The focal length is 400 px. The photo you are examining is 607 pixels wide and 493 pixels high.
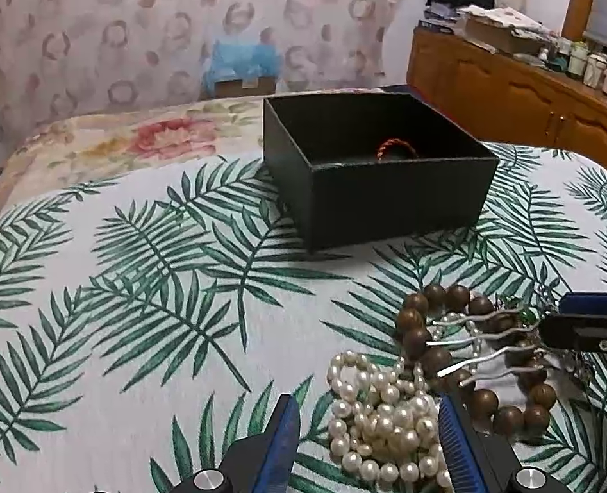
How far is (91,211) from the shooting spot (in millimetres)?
275

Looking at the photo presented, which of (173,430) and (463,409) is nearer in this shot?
(463,409)

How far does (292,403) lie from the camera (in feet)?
0.370

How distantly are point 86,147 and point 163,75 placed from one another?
0.966 meters

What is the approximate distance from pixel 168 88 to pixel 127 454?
205.8cm

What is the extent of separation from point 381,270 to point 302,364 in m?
0.078

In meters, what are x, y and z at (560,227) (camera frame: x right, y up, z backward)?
(0.206, 0.022, -0.272)

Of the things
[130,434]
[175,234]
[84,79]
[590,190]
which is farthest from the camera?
[84,79]

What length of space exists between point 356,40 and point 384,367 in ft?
7.116

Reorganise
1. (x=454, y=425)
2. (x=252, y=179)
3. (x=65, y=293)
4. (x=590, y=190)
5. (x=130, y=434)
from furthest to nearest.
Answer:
(x=590, y=190) → (x=252, y=179) → (x=65, y=293) → (x=130, y=434) → (x=454, y=425)

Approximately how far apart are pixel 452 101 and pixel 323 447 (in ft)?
6.695

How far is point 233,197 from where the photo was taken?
0.931ft

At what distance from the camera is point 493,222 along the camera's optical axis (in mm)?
270

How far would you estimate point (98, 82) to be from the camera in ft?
5.582

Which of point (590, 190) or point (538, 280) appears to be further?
point (590, 190)

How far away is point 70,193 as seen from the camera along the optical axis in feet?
0.970

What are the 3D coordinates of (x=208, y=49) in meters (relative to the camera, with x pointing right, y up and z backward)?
(-0.519, 1.020, -1.824)

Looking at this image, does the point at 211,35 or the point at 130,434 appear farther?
the point at 211,35

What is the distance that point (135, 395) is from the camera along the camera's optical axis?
15.9cm

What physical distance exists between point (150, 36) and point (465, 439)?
2.108 m

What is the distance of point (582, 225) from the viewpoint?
277 mm

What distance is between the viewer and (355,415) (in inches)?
5.77

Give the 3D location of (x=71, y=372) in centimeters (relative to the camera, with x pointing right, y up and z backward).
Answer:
(-11.9, -5.7, -16.6)
